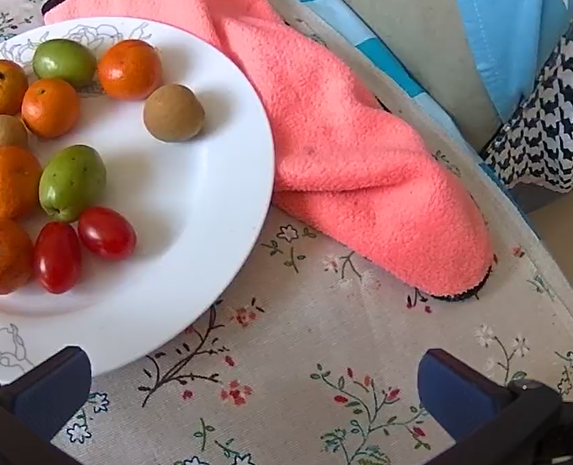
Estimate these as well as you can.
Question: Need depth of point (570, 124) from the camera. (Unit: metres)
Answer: Approx. 0.33 m

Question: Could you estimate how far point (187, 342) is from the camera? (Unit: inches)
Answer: Approx. 8 in

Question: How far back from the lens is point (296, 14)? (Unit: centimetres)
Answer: Approx. 32 cm

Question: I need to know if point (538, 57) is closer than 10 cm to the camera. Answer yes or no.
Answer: No

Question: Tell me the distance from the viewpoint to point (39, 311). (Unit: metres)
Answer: Approx. 0.19 m

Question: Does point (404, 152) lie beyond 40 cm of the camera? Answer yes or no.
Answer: No

